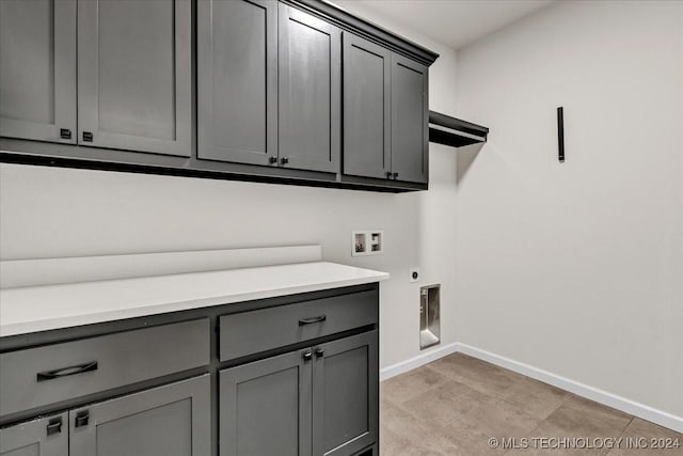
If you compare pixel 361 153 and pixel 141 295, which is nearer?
pixel 141 295

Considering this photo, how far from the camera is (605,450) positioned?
1.75 meters

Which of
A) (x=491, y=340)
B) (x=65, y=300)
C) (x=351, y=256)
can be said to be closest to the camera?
(x=65, y=300)

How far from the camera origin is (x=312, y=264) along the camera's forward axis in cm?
204

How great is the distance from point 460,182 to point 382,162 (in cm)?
133

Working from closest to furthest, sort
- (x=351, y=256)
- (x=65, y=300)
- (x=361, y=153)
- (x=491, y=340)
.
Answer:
(x=65, y=300)
(x=361, y=153)
(x=351, y=256)
(x=491, y=340)

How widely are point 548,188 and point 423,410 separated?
1.76 m

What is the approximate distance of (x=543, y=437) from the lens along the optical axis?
1853mm

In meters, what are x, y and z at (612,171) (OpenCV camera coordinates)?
(1.71, -0.36, 2.14)

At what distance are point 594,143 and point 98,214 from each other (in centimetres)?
286

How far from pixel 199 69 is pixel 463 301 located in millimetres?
2694

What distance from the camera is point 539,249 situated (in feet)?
8.23

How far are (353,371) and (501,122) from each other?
227cm

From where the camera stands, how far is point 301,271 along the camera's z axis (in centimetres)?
174

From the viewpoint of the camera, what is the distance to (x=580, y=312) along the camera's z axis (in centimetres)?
231

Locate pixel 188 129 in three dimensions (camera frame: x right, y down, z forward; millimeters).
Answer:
(-623, -399, 1377)

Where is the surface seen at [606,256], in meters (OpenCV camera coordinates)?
(1.71, 0.19, 2.18)

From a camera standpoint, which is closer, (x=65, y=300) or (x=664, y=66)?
(x=65, y=300)

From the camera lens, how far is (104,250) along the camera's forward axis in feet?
4.92

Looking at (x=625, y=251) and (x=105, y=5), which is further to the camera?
(x=625, y=251)

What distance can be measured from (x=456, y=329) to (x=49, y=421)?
286 cm

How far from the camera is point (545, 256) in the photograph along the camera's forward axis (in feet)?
8.13

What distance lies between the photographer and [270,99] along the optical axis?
1.58 metres
